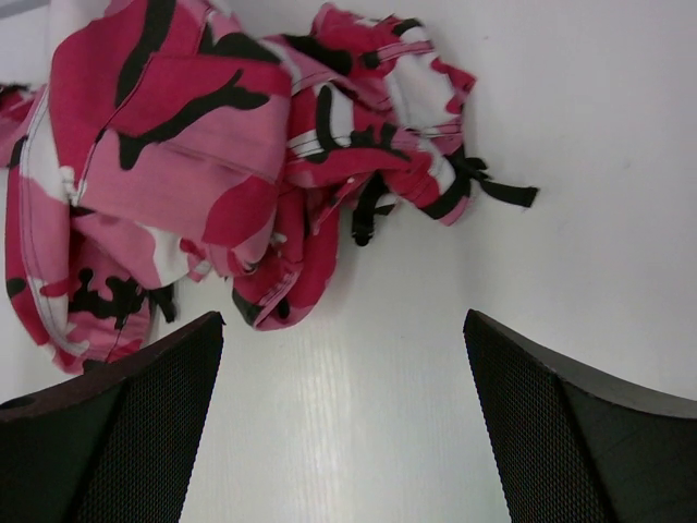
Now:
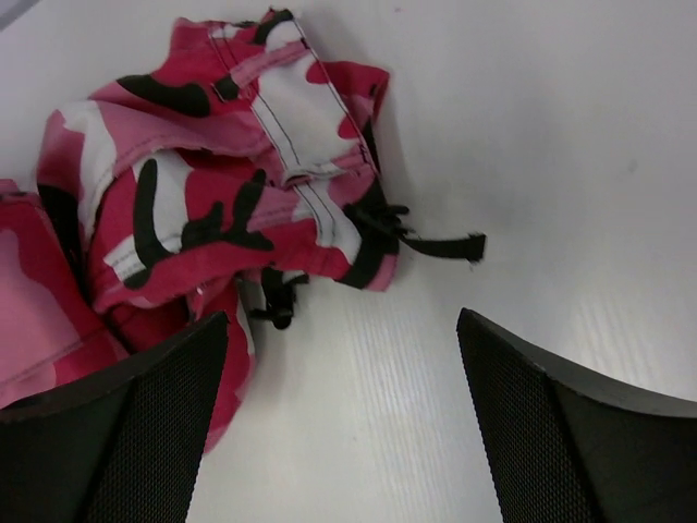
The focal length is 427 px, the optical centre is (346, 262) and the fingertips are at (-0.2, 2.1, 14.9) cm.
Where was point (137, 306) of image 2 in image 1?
[297, 185]
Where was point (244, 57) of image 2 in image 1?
[390, 41]
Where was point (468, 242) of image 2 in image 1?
[528, 191]
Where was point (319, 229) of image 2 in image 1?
[433, 162]
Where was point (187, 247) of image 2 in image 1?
[354, 146]
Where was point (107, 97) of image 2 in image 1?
[283, 42]
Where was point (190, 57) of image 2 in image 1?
[348, 31]
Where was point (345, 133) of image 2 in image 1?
[450, 109]
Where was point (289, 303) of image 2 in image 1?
[371, 226]
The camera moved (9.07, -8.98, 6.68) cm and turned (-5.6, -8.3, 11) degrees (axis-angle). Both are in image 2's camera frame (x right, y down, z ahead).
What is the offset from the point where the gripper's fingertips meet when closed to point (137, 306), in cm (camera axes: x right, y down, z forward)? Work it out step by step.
In image 1: (297, 185)
Lens distortion: small
Corrected for the turn = (297, 185) rotated by (5.6, 8.3, -11) degrees = (340, 147)
Parallax in x = 340 − 137 = 203 px
Pixels from centre = 340 − 346 = -6 px
Depth = (focal length × move right − pixels from centre × move ahead) ÷ parallax = (427 × 9.07 − (-6) × 6.68) ÷ 203 = (3872.89 − (-40.08)) ÷ 203 = 3912.97 ÷ 203 = 19.3 cm
Right of the camera = (x − centre x) × depth ÷ focal length = (137 − 346) × 19.3 ÷ 427 = -9.4 cm
Down from the camera = (y − centre y) × depth ÷ focal length = (306 − 262) × 19.3 ÷ 427 = 2.0 cm
Offset = (right, down, depth) − fingertips = (-9.4, 2.0, 19.3) − (-0.2, 2.1, 14.9) = (-9.2, -0.1, 4.4) cm
Between the fingers? no
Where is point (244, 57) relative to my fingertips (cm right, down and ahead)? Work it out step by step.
In image 1: (390, 41)
Lens distortion: small
Corrected for the turn = (390, 41) rotated by (5.6, 8.3, -11) degrees = (407, -31)
Parallax in x = 407 − 244 = 163 px
Pixels from centre = 407 − 346 = 61 px
Depth = (focal length × move right − pixels from centre × move ahead) ÷ parallax = (427 × 9.07 − 61 × 6.68) ÷ 163 = (3872.89 − 407.48) ÷ 163 = 3465.41 ÷ 163 = 21.3 cm
Right of the camera = (x − centre x) × depth ÷ focal length = (244 − 346) × 21.3 ÷ 427 = -5.1 cm
Down from the camera = (y − centre y) × depth ÷ focal length = (57 − 262) × 21.3 ÷ 427 = -10.2 cm
Offset = (right, down, depth) − fingertips = (-5.1, -10.2, 21.3) − (-0.2, 2.1, 14.9) = (-4.9, -12.3, 6.4) cm
Between the fingers? no
